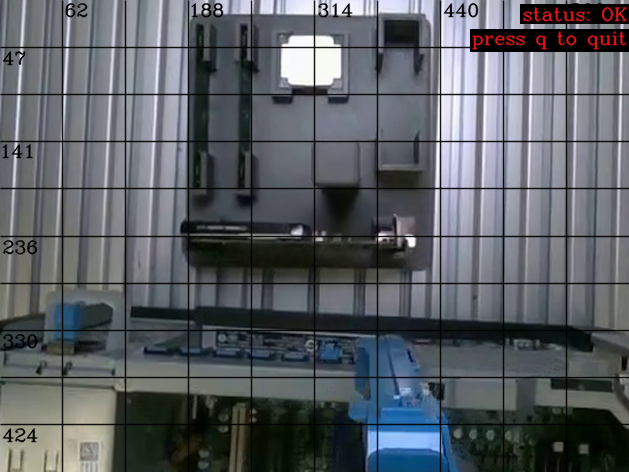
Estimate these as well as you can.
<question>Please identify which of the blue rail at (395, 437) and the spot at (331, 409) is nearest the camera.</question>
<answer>Of the blue rail at (395, 437) and the spot at (331, 409), the shallower in depth is the blue rail at (395, 437).</answer>
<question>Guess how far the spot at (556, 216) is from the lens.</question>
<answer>The camera is separated from the spot at (556, 216) by 46.4 cm.</answer>
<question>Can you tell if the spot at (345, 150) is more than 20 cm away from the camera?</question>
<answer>Yes</answer>
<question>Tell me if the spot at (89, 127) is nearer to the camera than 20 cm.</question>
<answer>No</answer>
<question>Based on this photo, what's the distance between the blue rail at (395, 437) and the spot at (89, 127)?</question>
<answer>The distance separating the blue rail at (395, 437) and the spot at (89, 127) is roughly 45.4 cm.</answer>
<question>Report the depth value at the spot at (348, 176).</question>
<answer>The camera is separated from the spot at (348, 176) by 33.8 cm.</answer>
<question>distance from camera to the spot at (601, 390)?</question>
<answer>The camera depth at the spot at (601, 390) is 31.4 cm.</answer>
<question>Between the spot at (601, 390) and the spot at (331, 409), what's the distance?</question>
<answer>The Euclidean distance from the spot at (601, 390) to the spot at (331, 409) measures 21.8 cm.</answer>
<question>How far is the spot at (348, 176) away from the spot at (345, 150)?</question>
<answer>The spot at (348, 176) and the spot at (345, 150) are 1.6 cm apart.</answer>
